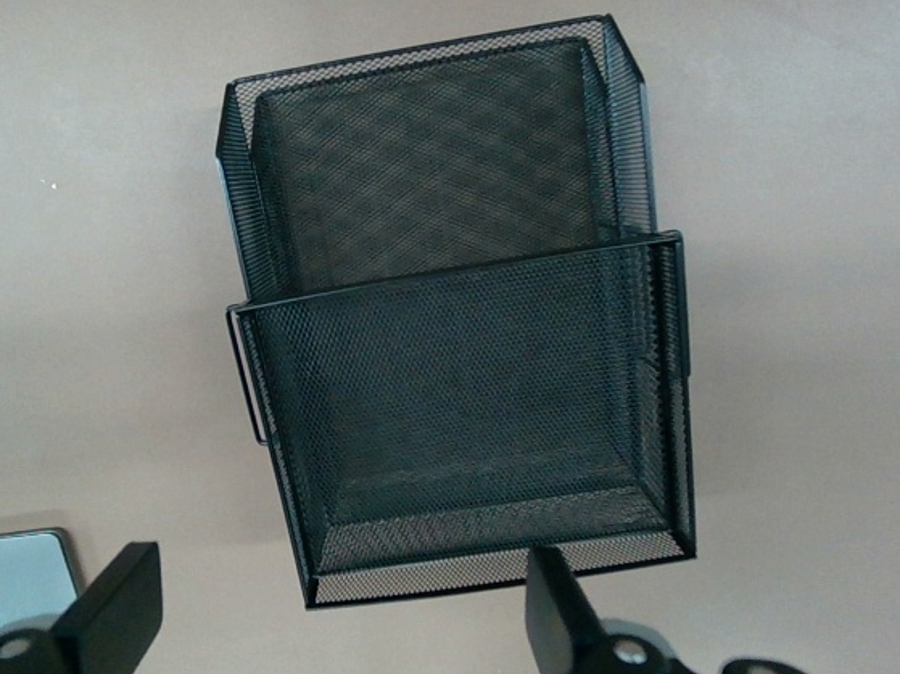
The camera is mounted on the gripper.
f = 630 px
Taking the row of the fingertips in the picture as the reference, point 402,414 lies above it.
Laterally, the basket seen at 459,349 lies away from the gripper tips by 7cm right.
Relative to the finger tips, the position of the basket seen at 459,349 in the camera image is higher.
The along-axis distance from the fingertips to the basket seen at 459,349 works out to 34cm.
